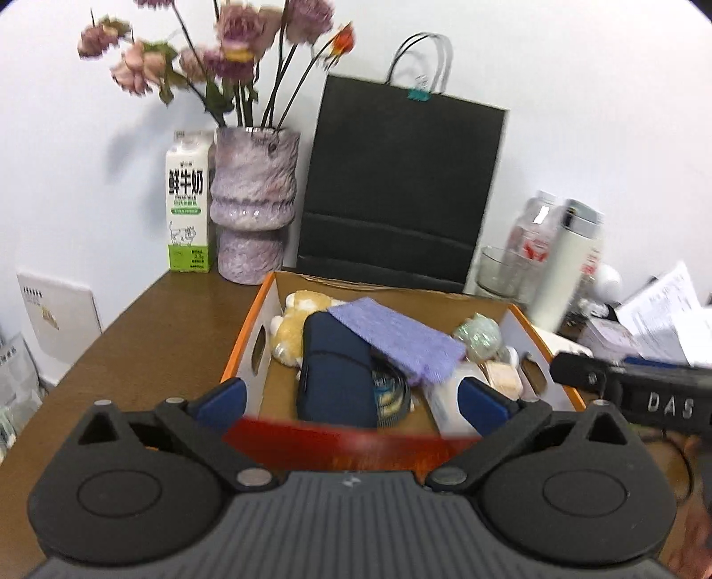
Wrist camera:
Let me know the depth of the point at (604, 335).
16.2 inches, roughly.
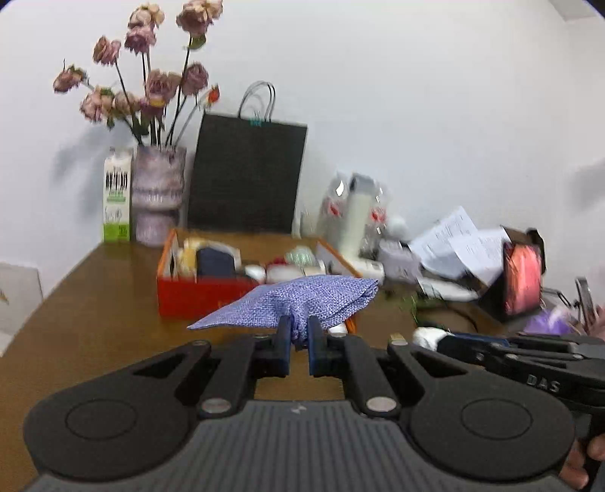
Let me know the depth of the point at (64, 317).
12.0 inches, roughly.
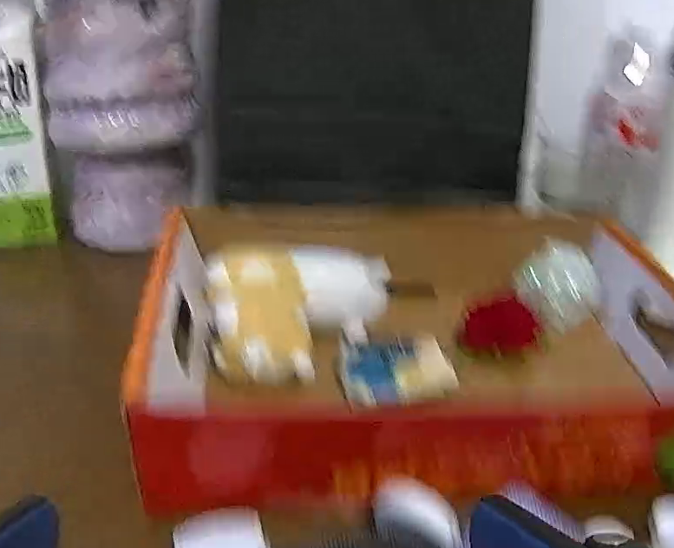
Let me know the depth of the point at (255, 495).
10.9 inches, roughly.
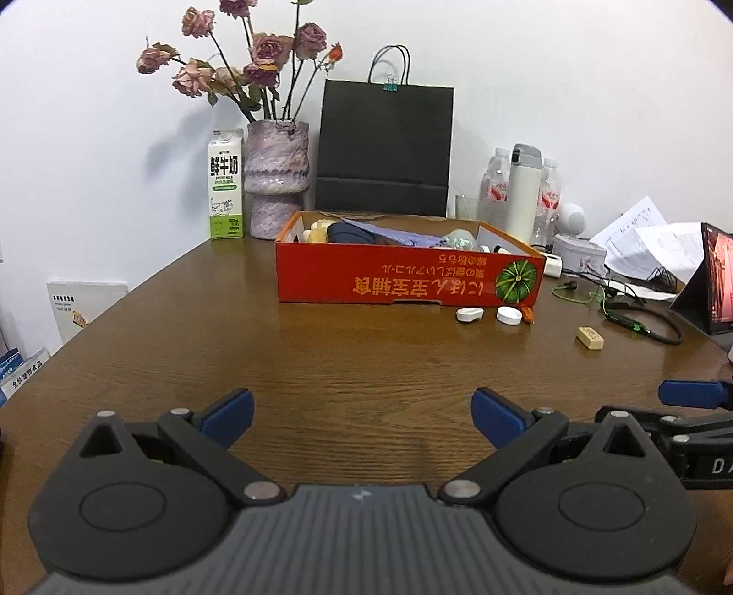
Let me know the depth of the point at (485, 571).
1.5 inches, roughly.
